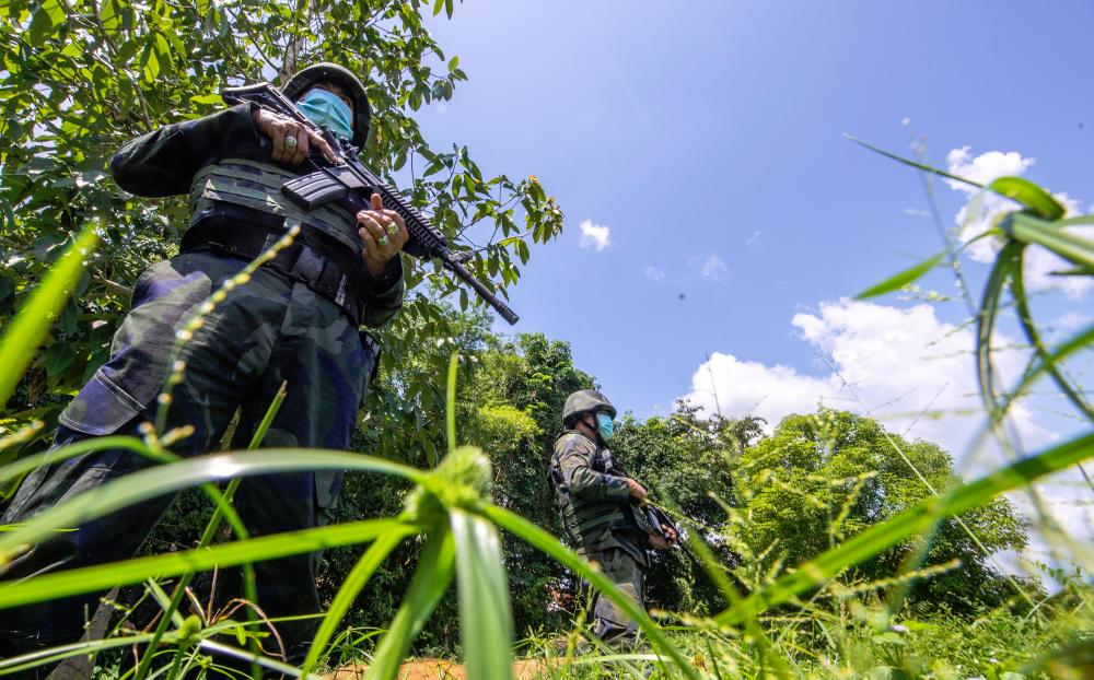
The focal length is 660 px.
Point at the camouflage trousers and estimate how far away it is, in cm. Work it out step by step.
Position in the image: (626, 583)
Edge pixels: (615, 646), (620, 548)
Size in the image = √((620 − 615)² + (646 − 548)²) = 98 px
Real size ≈ 68.0 cm
Distance from the camera = focal length × real size ÷ size in the image = 660 × 68.0 ÷ 98 = 458.0 cm
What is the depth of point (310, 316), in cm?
214.7
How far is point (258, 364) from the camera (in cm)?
200.3
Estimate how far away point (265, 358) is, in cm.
202.2
